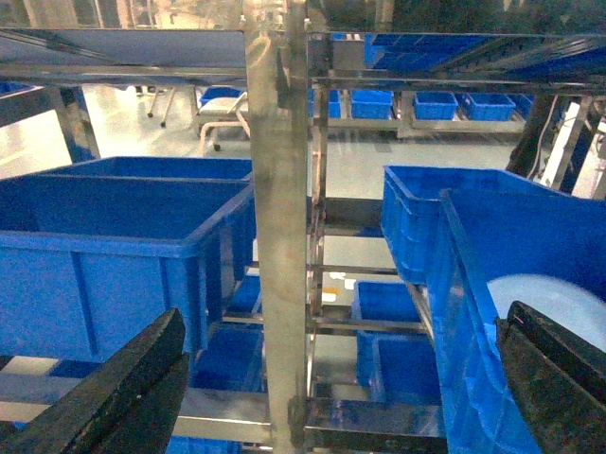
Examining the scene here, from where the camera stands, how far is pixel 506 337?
99 millimetres

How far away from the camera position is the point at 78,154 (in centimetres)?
106.3

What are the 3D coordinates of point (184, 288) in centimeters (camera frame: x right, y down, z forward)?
(-14.1, 5.9, 42.2)

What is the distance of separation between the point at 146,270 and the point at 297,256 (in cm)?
20.9

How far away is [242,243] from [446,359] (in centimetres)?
36.8

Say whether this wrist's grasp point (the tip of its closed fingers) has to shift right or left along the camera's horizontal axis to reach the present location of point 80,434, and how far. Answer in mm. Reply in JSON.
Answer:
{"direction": "left", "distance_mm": 49}

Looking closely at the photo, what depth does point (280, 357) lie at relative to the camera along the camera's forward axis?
0.348 meters

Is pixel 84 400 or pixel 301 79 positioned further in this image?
pixel 301 79

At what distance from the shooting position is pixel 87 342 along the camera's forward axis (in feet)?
1.477

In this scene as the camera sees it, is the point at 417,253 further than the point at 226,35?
Yes

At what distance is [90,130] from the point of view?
3.332 feet

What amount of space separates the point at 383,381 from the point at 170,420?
86.1cm

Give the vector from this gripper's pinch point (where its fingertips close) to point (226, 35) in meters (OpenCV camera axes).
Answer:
(-0.060, -0.145, 0.132)

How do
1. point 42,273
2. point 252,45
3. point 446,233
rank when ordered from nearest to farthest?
1. point 252,45
2. point 42,273
3. point 446,233

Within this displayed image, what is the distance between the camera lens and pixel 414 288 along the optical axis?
0.728 m

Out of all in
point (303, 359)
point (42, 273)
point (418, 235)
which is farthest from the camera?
point (418, 235)

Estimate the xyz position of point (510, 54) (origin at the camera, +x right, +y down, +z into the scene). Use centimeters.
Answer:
(20.0, -18.3, 38.4)

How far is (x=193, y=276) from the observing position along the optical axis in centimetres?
43.2

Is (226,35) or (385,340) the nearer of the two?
(226,35)

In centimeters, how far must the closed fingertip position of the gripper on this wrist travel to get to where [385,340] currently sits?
87.9

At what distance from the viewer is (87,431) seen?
0.067 metres

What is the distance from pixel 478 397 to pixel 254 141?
265 millimetres

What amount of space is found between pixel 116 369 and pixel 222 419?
1.251ft

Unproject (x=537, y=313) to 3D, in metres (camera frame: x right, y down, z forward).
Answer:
(0.055, 0.019, 0.092)

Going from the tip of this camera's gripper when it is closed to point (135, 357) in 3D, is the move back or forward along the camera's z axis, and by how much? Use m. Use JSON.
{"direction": "back", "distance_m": 0.021}

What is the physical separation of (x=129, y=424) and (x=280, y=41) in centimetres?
20.4

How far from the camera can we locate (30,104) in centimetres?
92.2
